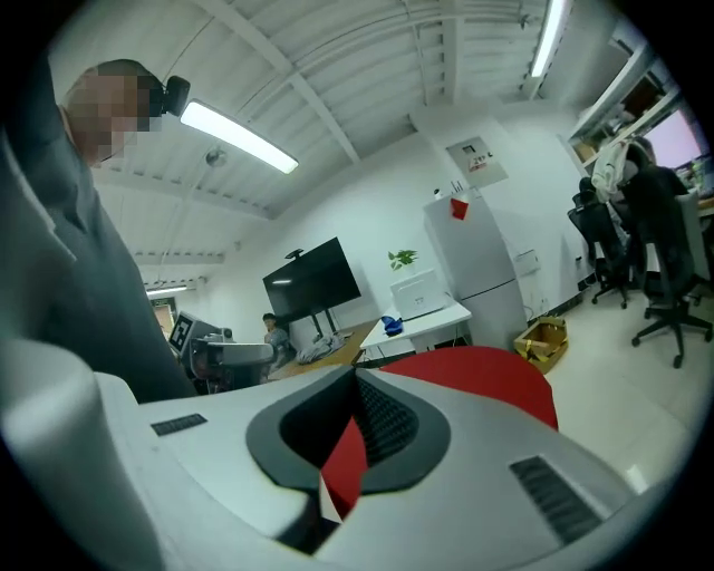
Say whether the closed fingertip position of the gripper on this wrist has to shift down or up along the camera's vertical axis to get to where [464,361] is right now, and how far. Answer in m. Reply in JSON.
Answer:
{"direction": "down", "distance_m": 0.199}

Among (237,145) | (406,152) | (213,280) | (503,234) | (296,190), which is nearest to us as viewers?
(237,145)

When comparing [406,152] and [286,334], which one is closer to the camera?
[406,152]

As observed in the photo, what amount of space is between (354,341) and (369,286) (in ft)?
3.48

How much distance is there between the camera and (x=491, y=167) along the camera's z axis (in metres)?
1.24

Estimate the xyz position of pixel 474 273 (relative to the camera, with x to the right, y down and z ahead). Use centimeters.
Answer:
(93.3, -7.7, 115.7)

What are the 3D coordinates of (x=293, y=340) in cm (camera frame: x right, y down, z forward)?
(-99.9, 93.4, 259.0)

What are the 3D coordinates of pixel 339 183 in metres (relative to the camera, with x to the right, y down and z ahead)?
(-0.212, -1.375, 2.109)

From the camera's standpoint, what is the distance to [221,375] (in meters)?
0.19

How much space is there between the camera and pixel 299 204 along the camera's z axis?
7.774ft

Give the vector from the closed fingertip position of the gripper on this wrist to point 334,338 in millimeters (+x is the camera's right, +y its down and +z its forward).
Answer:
(-147, 347, 1084)

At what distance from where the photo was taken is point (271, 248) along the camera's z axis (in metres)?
2.63

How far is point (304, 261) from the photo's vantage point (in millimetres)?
1919

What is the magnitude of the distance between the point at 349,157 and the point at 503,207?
1.90m

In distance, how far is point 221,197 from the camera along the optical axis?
1.74m

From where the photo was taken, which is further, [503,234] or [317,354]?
[503,234]

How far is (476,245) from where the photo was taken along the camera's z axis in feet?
3.70

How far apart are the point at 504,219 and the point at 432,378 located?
1735 mm

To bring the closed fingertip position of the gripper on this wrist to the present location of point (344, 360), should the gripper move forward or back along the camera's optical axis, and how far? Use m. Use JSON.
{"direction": "forward", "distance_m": 0.701}

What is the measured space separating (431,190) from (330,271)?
1493 mm

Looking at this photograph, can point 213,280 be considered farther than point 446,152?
Yes

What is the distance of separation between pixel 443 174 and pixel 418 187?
1.100 feet

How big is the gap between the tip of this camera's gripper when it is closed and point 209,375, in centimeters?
23.8

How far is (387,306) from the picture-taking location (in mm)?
2040

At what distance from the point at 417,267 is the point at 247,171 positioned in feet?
7.74

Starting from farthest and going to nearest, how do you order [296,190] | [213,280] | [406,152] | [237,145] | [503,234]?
[213,280] → [296,190] → [406,152] → [503,234] → [237,145]

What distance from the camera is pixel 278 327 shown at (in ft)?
8.24
